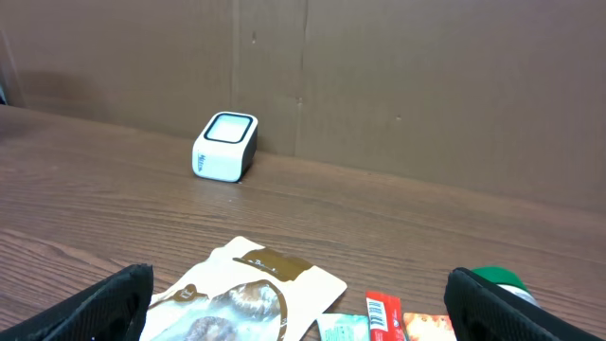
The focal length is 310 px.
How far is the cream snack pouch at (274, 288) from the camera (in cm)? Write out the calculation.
True size ≈ 17.7 cm
Edges: (169, 288), (345, 288)
Size in pixels = 345 − 169 = 176 px
Depth = focal length × true size / size in pixels = 310 × 17.7 / 176 = 31.2 cm
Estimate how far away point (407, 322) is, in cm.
27.0
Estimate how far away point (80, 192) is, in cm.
45.9
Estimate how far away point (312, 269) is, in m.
0.333
